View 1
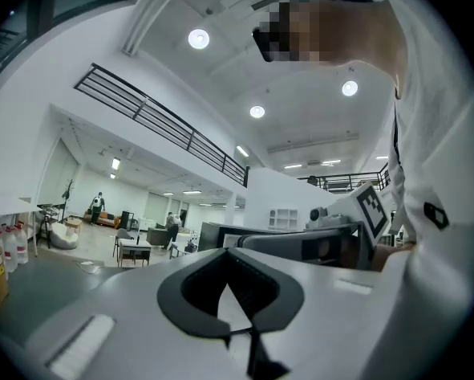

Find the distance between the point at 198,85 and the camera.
about 3.1 metres

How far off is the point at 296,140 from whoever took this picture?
about 6.3 metres

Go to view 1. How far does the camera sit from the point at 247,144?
about 5.8 metres

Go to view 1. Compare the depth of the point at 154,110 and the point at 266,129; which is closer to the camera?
the point at 154,110

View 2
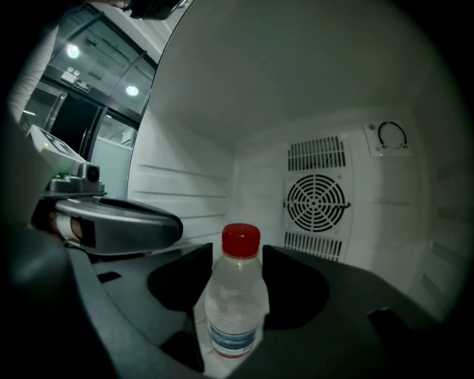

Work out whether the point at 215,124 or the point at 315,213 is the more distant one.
the point at 215,124

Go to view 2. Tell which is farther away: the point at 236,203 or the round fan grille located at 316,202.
the point at 236,203

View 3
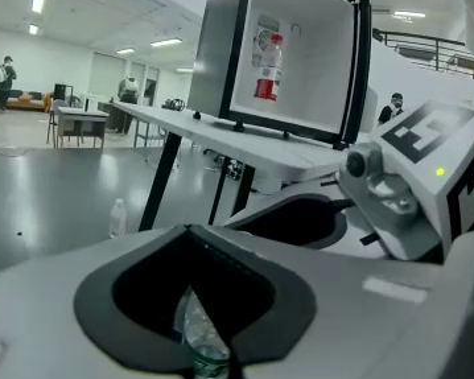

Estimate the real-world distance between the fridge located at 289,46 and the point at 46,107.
about 7.5 metres

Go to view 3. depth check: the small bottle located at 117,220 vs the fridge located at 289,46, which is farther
the small bottle

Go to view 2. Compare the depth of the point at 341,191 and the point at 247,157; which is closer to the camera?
the point at 341,191

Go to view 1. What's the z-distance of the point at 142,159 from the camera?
about 2.8 metres

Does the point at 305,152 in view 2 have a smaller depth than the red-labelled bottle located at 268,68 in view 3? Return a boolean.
true

